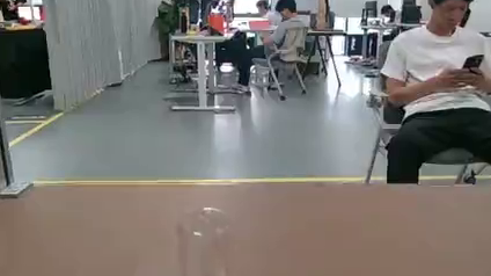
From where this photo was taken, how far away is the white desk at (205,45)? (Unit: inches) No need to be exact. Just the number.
197
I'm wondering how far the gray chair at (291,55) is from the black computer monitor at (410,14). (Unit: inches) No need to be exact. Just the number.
85
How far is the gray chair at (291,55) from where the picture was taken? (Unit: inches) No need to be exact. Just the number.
199
